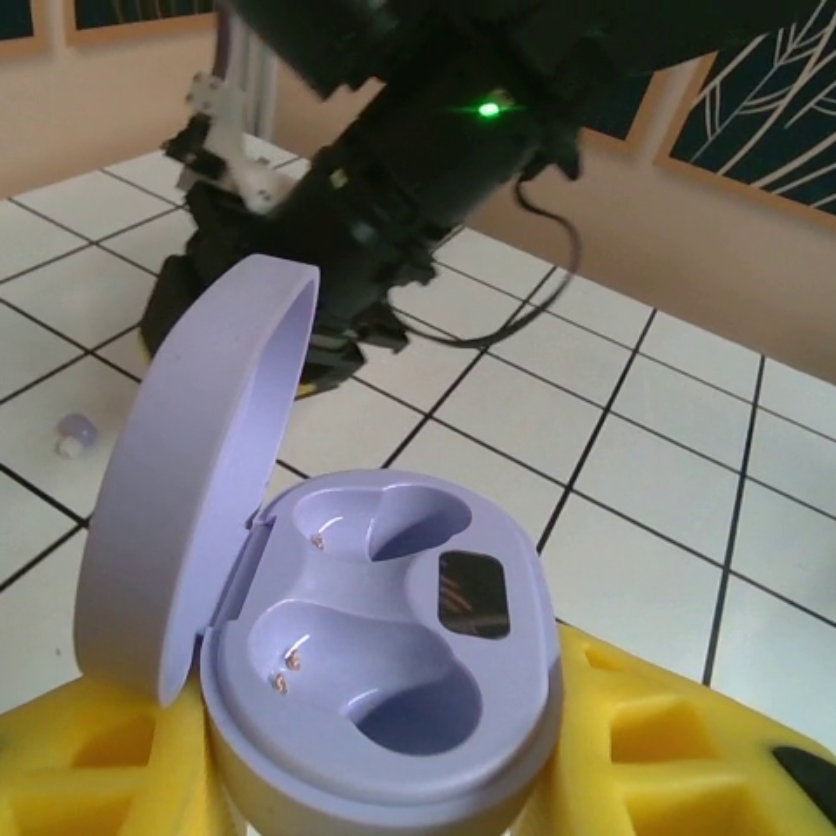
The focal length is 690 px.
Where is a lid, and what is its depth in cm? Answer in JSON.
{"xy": [192, 462], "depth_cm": 5.8}
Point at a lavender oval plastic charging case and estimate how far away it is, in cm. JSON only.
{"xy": [363, 619], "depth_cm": 7.9}
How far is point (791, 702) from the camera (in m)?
0.342
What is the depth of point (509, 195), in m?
0.716
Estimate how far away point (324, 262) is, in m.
0.259
